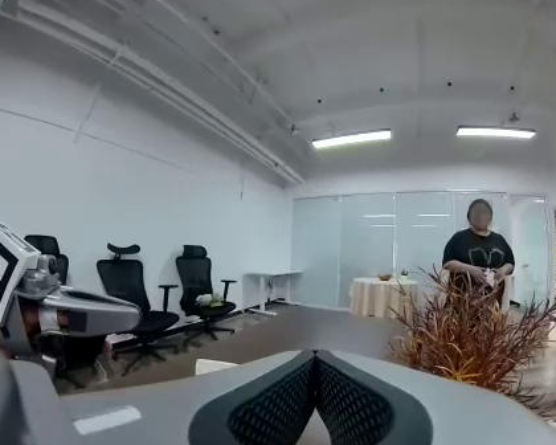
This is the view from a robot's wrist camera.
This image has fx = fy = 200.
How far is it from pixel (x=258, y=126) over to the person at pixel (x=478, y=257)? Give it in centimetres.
383.7
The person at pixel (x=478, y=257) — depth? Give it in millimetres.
1021
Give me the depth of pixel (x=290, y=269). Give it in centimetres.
423.3
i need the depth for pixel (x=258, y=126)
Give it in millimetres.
3682
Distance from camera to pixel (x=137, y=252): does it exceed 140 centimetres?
yep
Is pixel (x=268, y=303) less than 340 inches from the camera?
yep
